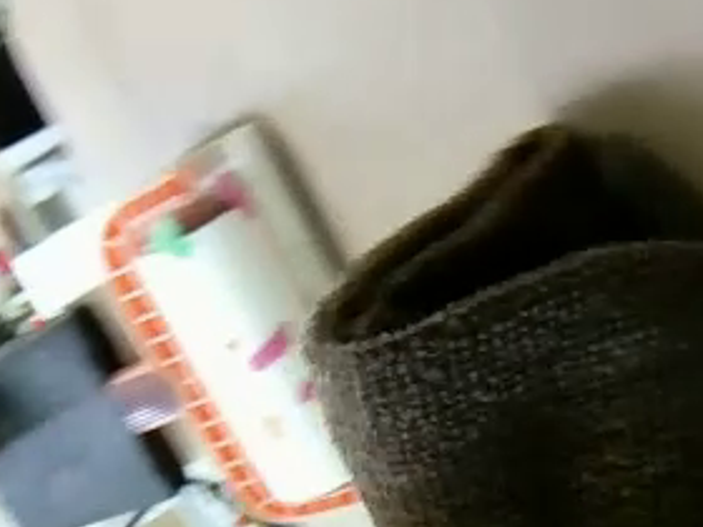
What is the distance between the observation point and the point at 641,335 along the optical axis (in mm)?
103

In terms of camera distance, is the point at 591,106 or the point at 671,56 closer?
the point at 671,56

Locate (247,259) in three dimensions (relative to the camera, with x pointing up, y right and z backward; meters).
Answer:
(0.002, -0.034, -0.296)

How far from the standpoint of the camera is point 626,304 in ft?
0.336

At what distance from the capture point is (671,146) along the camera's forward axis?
5.80 inches

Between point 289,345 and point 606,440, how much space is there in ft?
0.658

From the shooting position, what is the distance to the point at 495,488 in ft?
0.369

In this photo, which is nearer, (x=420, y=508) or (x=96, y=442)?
(x=420, y=508)

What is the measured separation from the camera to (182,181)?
0.306m

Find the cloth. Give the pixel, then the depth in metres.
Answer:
(608, 490), 0.110 metres

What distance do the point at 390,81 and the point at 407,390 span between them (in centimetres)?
12.7

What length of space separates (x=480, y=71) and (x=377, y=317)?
84 millimetres

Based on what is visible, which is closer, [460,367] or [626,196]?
[460,367]

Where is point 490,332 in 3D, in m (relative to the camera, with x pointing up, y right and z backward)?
(-0.008, 0.016, -0.106)

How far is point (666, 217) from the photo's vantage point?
15.8cm

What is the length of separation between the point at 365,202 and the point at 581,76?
125mm

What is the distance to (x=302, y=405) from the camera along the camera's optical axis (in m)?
0.302

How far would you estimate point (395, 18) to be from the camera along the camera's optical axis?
20.3 cm
